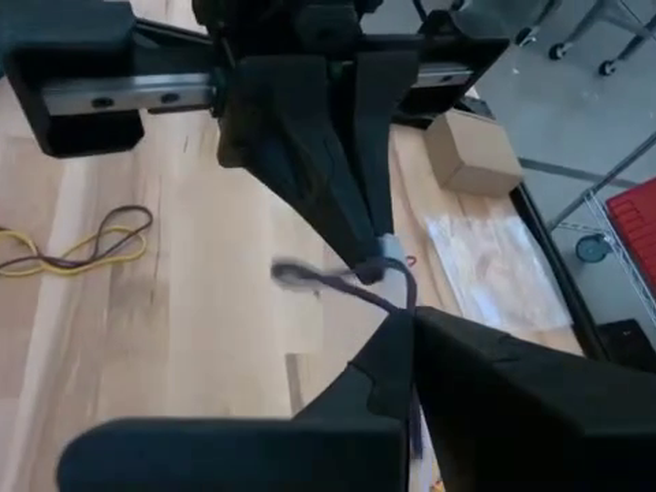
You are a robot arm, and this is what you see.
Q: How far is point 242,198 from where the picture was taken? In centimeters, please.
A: 45.5
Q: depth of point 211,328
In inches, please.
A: 14.6
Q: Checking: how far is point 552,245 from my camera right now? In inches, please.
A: 22.3
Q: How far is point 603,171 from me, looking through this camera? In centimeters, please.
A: 242.9
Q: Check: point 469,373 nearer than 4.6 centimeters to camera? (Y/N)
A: N
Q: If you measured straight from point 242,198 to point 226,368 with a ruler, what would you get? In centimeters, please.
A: 17.5
